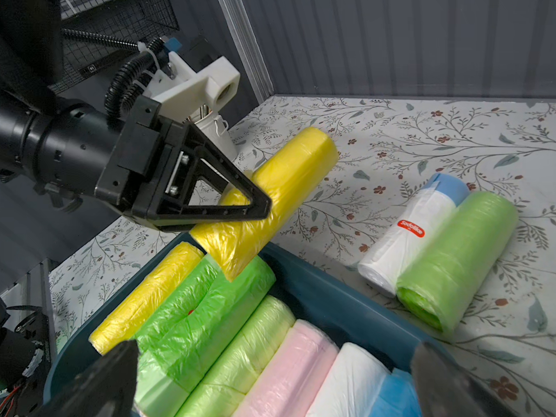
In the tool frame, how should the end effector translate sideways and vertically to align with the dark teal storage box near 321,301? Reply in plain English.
The gripper should go 42 mm to the right and 119 mm down.

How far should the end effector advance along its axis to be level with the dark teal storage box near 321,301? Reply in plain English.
143 mm from the fingertips.

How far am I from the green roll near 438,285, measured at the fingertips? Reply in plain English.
The green roll near 438,285 is 193 mm away.

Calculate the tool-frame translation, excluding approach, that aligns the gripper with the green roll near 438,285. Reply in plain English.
In gripper coordinates, pointing the fingers straight at the green roll near 438,285 calls for a shift of 134 mm to the right and 76 mm down.

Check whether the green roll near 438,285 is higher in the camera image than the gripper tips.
Yes.

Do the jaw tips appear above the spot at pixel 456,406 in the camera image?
Yes.

